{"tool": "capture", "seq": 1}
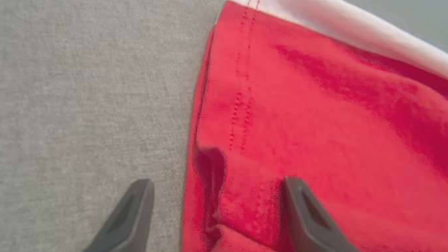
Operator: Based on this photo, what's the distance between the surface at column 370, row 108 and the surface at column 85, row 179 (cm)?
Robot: 12.7 centimetres
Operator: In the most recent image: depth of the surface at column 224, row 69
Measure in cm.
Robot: 13.1 centimetres
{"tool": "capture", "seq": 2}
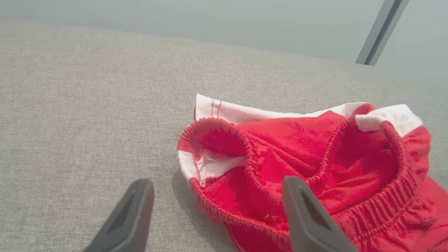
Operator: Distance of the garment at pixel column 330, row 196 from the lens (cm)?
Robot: 20.3 centimetres
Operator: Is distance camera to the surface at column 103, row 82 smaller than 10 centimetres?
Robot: No
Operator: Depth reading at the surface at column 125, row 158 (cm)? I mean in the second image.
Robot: 22.3 centimetres
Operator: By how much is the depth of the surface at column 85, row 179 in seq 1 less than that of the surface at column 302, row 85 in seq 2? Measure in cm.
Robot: 26.8 centimetres
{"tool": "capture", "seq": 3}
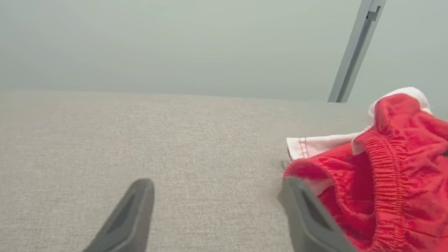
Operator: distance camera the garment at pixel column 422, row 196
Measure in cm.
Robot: 21.9 centimetres
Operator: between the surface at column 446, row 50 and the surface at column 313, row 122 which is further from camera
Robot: The surface at column 446, row 50
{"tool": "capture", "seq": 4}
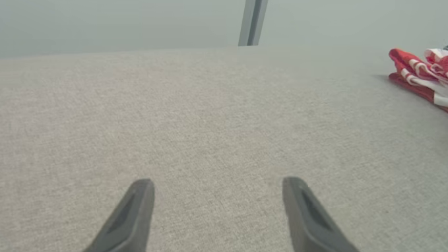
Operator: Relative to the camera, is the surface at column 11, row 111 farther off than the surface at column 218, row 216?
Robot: Yes
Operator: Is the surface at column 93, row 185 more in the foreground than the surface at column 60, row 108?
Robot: Yes
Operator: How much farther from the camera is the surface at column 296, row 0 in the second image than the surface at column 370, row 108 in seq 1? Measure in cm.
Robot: 58.9 centimetres
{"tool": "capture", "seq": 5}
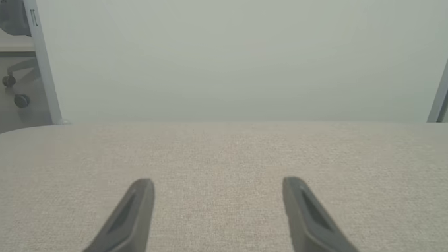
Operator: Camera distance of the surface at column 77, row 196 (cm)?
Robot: 32.7 centimetres
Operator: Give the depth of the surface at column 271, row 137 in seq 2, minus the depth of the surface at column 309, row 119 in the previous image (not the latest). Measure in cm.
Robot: -5.2 centimetres
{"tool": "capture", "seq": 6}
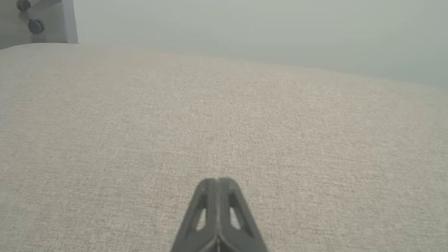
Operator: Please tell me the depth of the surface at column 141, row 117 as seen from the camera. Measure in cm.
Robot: 31.3 centimetres
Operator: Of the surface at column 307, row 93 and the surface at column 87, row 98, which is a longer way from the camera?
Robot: The surface at column 307, row 93
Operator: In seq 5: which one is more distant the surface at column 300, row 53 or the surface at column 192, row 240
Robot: The surface at column 300, row 53
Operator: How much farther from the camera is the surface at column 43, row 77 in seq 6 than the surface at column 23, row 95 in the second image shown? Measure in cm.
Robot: 11.4 centimetres
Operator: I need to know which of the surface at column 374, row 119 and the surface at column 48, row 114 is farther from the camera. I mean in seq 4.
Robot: The surface at column 374, row 119
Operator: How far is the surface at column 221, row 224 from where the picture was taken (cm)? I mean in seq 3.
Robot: 25.0 centimetres
